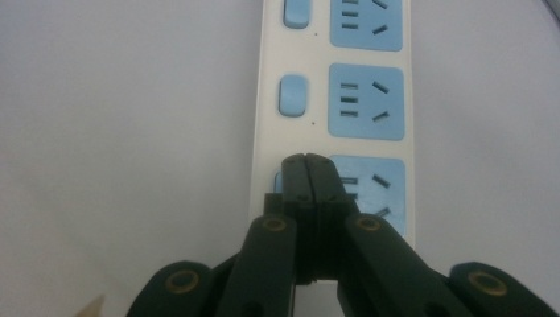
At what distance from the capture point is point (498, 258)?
150mm

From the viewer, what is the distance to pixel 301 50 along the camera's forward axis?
13.0 cm

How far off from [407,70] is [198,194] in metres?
0.116

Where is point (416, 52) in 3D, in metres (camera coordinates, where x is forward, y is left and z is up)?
(0.164, -0.079, 0.061)

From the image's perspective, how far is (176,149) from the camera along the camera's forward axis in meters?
0.148

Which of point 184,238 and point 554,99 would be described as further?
point 554,99

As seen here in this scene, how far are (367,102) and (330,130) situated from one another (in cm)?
2.1

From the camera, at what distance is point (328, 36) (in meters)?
0.132

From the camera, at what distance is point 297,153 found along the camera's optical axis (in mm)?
122

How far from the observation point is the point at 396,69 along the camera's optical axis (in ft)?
0.429

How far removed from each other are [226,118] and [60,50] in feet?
0.315

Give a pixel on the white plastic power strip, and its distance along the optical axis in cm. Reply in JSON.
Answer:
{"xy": [334, 99], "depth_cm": 12.7}

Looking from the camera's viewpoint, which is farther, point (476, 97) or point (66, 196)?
point (476, 97)

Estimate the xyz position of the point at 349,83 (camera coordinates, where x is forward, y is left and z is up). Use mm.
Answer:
(129, -31, 33)

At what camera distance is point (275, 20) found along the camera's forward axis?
0.434 ft

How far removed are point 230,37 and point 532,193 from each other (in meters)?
0.187

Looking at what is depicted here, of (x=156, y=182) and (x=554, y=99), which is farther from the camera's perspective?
(x=554, y=99)

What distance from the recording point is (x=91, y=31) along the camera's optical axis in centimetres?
15.4
